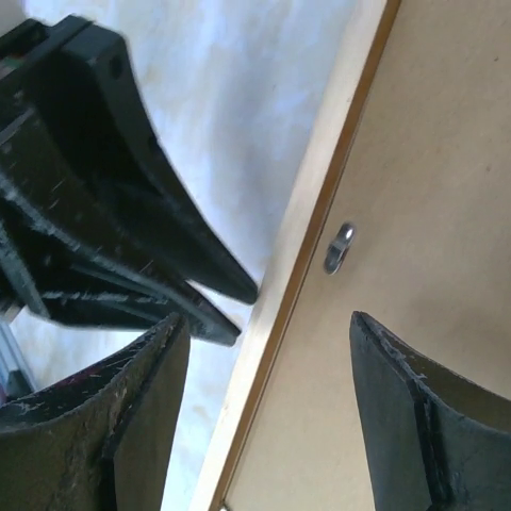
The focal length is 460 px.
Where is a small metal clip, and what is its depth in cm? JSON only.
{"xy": [339, 245], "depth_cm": 19.3}
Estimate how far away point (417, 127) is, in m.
0.171
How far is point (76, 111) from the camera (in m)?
0.158
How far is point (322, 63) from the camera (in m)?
0.209
